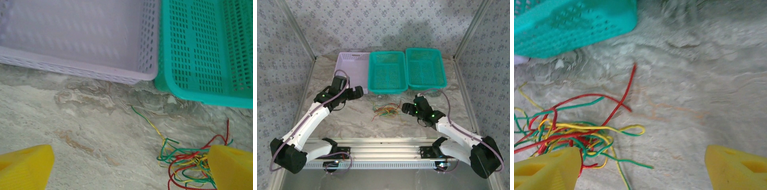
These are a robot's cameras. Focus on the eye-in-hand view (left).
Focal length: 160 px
Operator: How far away from the viewer does the lilac basket @ column 79, row 67 sit in m? No need to be exact.
Robot: 0.20 m
Operator: The lilac basket @ column 79, row 67, left of the hand or right of it?
Robot: Left
